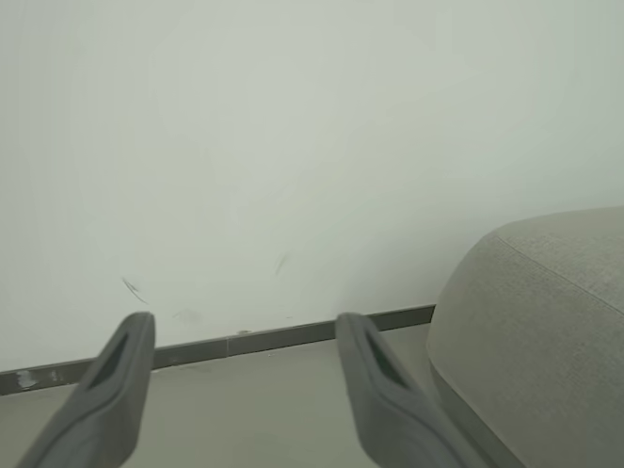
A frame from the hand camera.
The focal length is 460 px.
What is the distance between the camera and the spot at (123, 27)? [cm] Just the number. 59.6
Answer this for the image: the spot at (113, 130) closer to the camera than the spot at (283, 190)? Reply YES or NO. YES.
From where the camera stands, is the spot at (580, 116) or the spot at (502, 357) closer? spot at (502, 357)
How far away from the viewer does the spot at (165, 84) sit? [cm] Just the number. 63.9
